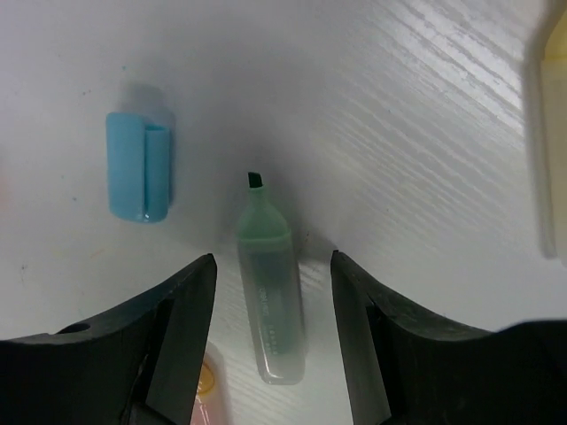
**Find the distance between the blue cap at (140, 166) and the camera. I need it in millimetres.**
Close to 132 mm.

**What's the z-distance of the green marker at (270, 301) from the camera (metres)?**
I'd say 0.155 m.

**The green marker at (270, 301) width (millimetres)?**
roughly 25 mm

